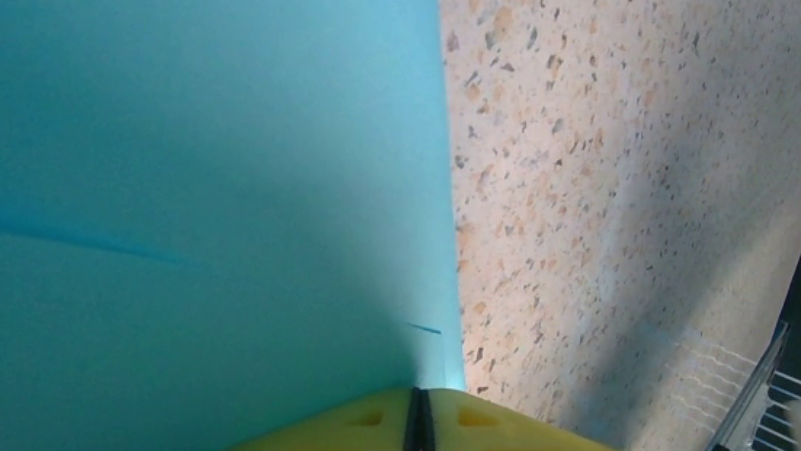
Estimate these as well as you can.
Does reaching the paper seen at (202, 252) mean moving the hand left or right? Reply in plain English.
To line up with the paper, the gripper must shift left.
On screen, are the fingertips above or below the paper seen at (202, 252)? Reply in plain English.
In the photo, the fingertips are below the paper seen at (202, 252).
